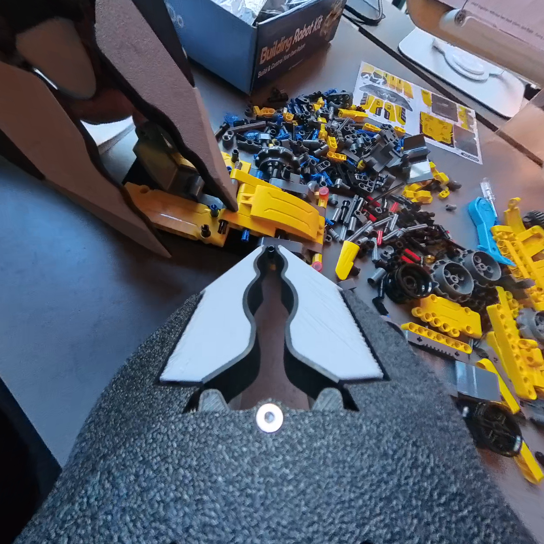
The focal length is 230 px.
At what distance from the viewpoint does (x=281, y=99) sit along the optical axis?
0.864ft

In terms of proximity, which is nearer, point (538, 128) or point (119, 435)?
point (119, 435)

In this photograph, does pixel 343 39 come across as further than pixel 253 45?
Yes

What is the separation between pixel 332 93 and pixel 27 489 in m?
0.473

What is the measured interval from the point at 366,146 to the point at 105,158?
0.262 metres

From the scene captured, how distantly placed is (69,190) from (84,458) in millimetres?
111

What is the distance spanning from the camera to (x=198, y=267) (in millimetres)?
172

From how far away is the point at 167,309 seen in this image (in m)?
0.156

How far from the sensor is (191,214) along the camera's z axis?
0.492 ft

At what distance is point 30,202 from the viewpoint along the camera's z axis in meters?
0.164

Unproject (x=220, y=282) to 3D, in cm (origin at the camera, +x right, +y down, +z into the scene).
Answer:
(-2.3, 0.5, 10.2)

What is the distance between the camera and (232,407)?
5.51 inches

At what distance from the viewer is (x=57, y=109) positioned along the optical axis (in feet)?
0.322

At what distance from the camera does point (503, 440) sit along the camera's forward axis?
148mm

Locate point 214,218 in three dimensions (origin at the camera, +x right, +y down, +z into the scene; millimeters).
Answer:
(-38, -36, 151)

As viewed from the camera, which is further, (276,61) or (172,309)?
(276,61)

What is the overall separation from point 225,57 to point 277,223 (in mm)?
204

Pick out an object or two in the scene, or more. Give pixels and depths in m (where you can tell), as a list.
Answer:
- small black pin [269, 250]
- blue box [235, 44]: 0.215 m
- vehicle [279, 212]: 0.152 m
